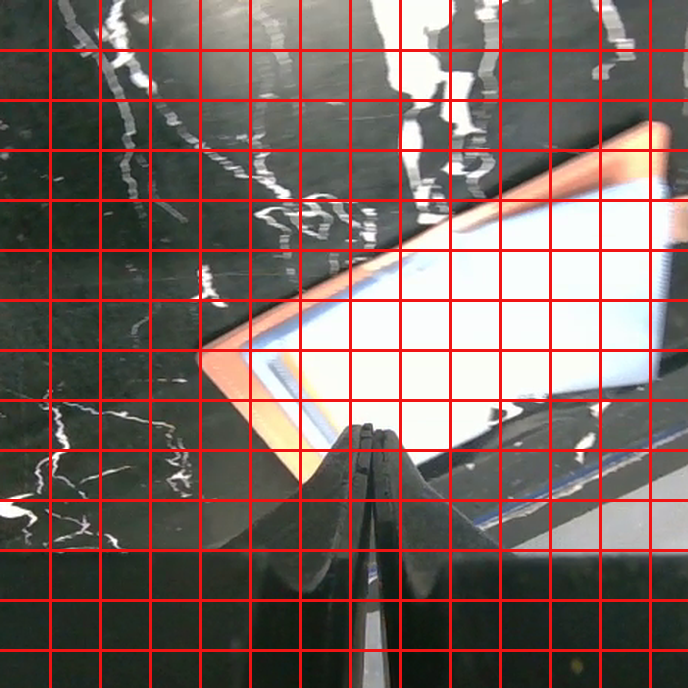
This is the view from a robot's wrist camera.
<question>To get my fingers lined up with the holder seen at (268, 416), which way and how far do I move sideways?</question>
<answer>To be in line with the holder seen at (268, 416), the fingertips should slide 3.6 cm to the left.</answer>
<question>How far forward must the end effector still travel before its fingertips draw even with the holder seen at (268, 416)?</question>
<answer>Projected onto the approach axis, the distance from the fingertips to the holder seen at (268, 416) comes to 4.5 cm.</answer>
